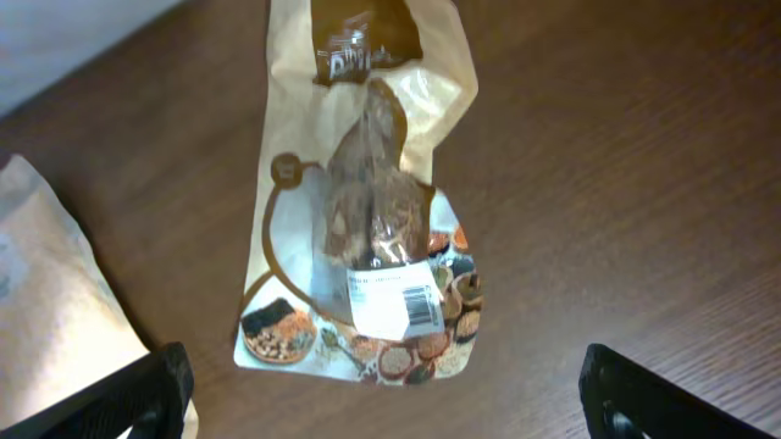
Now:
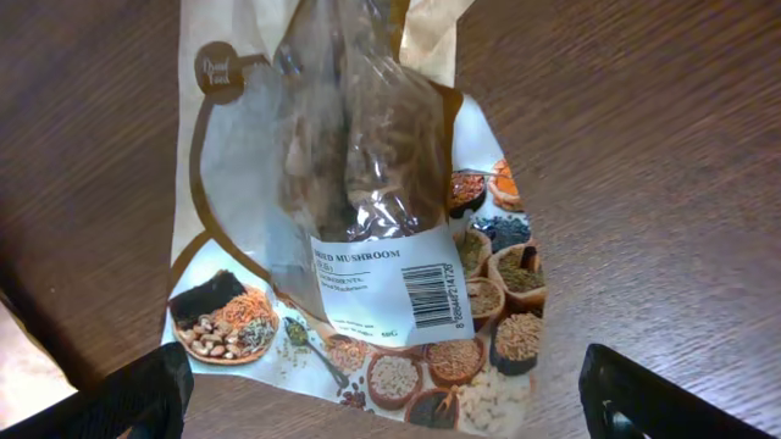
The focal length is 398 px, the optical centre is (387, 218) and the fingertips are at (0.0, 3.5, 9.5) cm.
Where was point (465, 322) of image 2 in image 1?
[439, 321]
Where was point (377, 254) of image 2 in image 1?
[387, 278]
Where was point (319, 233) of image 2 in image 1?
[353, 266]
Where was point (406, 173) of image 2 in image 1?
[404, 232]
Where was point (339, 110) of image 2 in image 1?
[368, 197]
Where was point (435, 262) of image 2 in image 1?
[420, 284]
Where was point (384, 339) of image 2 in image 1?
[390, 334]
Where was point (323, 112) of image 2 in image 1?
[359, 198]
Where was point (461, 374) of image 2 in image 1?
[437, 352]
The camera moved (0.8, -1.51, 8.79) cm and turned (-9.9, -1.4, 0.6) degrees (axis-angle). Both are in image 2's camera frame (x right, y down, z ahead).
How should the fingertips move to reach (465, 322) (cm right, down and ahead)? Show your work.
In image 1: (439, 321)
Lens distortion: small
Without the rotation = (439, 321) rotated by (9.9, 1.4, -0.6) degrees = (448, 250)
Parallax in y = 250 − 322 = -72 px
Pixels from centre = 250 − 218 = 32 px
Depth = (focal length × move down − pixels from centre × move ahead) ÷ parallax = (398 × (-1.51) − 32 × 8.79) ÷ (-72) = (-600.98 − 281.28) ÷ (-72) = -882.26 ÷ (-72) = 12.3 cm
Right of the camera = (x − centre x) × depth ÷ focal length = (465 − 387) × 12.3 ÷ 398 = 2.4 cm
Down from the camera = (y − centre y) × depth ÷ focal length = (322 − 218) × 12.3 ÷ 398 = 3.2 cm
From the fingertips = (right, down, depth) − fingertips = (2.4, 3.2, 12.3) − (0.0, 3.5, 9.5) = (2.4, -0.3, 2.8) cm
Between the fingers? no
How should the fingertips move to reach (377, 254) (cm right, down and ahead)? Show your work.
In image 1: (387, 278)
Lens distortion: small
Without the rotation = (387, 278) rotated by (9.9, 1.4, -0.6) degrees = (397, 209)
Parallax in y = 209 − 254 = -45 px
Pixels from centre = 209 − 218 = -9 px
Depth = (focal length × move down − pixels from centre × move ahead) ÷ parallax = (398 × (-1.51) − (-9) × 8.79) ÷ (-45) = (-600.98 − (-79.11)) ÷ (-45) = -521.87 ÷ (-45) = 11.6 cm
Right of the camera = (x − centre x) × depth ÷ focal length = (377 − 387) × 11.6 ÷ 398 = -0.3 cm
Down from the camera = (y − centre y) × depth ÷ focal length = (254 − 218) × 11.6 ÷ 398 = 1.0 cm
From the fingertips = (right, down, depth) − fingertips = (-0.3, 1.0, 11.6) − (0.0, 3.5, 9.5) = (-0.3, -2.5, 2.1) cm
Between the fingers? no
